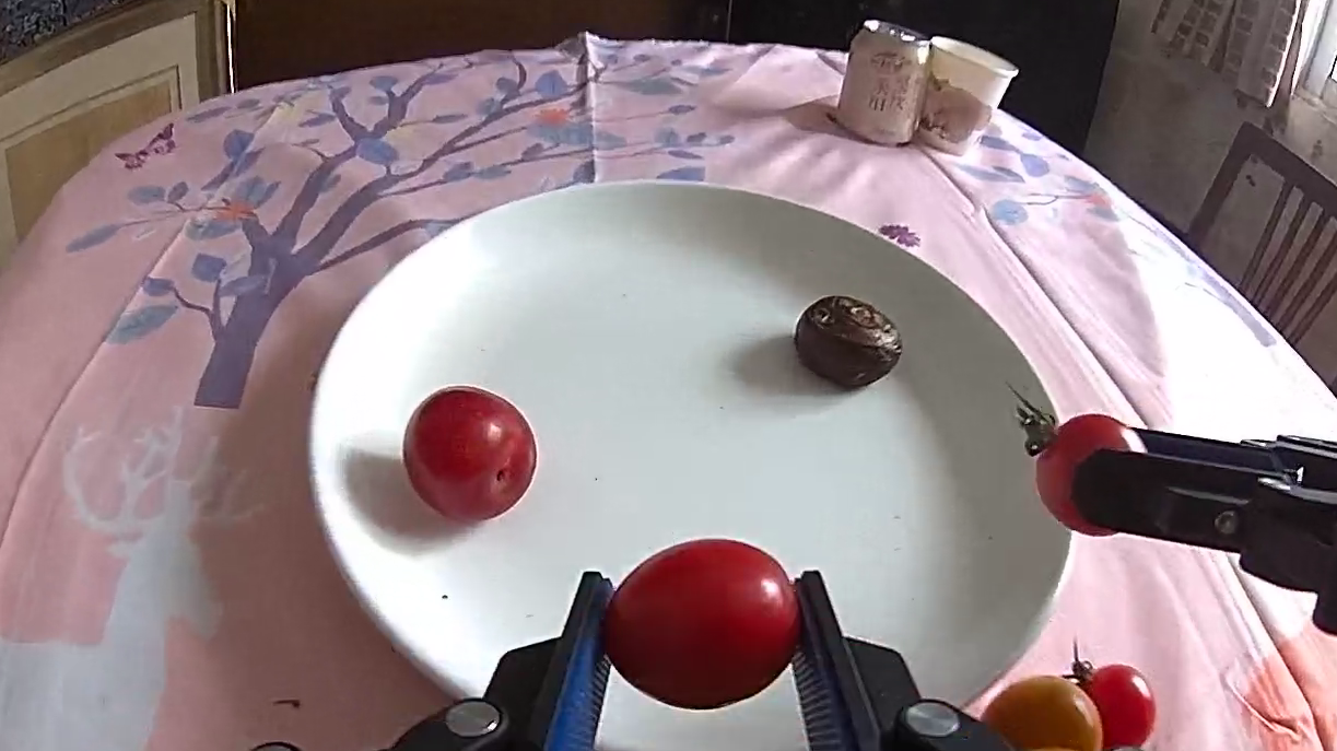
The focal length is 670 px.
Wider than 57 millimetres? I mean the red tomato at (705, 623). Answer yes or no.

No.

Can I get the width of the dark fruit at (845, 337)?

41 millimetres.

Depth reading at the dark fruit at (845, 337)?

247 millimetres.

